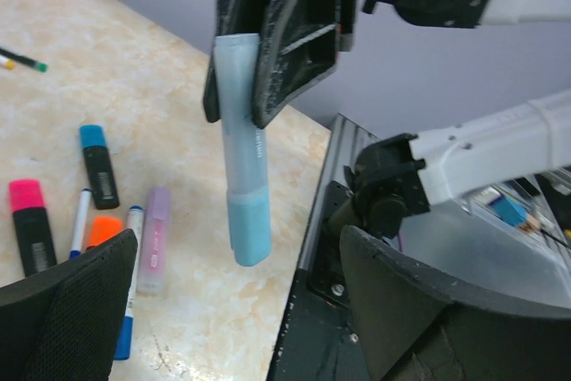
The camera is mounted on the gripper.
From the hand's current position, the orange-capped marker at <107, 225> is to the left.
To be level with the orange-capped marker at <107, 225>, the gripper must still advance 10.0 centimetres.
